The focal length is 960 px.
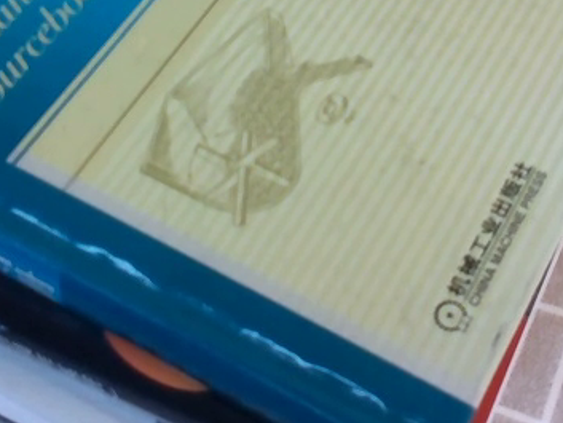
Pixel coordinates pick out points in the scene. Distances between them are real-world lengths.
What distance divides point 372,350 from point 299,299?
18 millimetres

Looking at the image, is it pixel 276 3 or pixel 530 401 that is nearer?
pixel 276 3

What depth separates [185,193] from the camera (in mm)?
202

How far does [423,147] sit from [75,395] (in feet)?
0.35

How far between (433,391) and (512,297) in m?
0.03

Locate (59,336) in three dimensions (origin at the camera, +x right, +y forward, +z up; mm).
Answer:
(-47, 211, -27)

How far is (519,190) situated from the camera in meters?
0.20

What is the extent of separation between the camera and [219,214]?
0.20 metres

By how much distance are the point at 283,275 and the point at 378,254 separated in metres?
0.02

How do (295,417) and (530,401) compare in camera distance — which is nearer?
(295,417)

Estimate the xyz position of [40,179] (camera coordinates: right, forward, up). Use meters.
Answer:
(-0.050, 0.205, 0.007)

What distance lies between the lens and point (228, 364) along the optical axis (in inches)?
7.33

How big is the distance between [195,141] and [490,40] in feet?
0.23

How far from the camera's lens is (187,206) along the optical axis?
0.20 metres

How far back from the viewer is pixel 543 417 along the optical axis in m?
0.29

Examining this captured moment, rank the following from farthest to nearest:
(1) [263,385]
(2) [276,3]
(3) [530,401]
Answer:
(3) [530,401] → (2) [276,3] → (1) [263,385]

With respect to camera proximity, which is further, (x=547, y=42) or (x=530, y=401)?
(x=530, y=401)

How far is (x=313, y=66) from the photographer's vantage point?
0.709 feet

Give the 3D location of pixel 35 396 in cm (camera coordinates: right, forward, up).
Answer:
(-6.0, 24.5, -4.6)

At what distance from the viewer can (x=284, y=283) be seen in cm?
19.1

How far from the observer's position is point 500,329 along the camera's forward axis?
18.4cm

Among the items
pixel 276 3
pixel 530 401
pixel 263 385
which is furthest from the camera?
pixel 530 401
